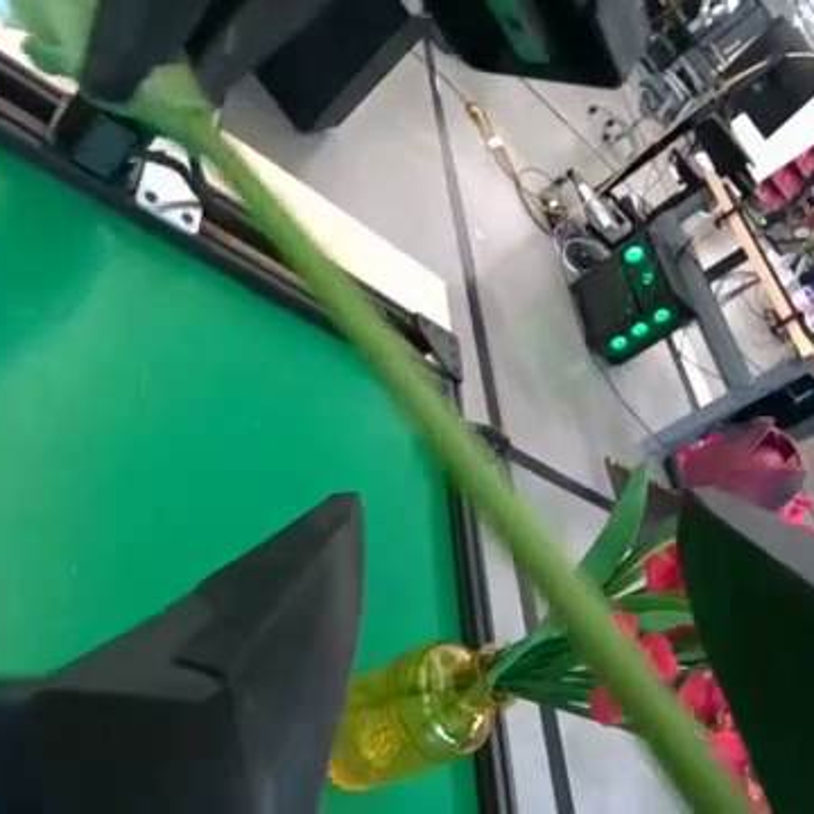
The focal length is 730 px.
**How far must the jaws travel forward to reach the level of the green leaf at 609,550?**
It's 17.3 centimetres.

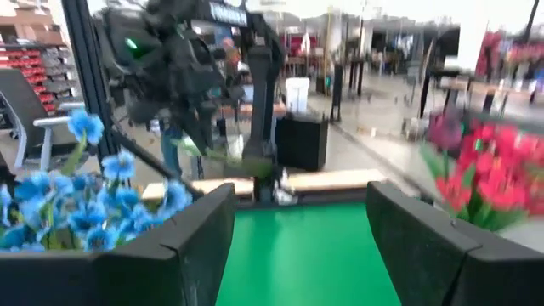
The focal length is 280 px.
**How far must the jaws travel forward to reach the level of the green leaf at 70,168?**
It's 12.9 centimetres.

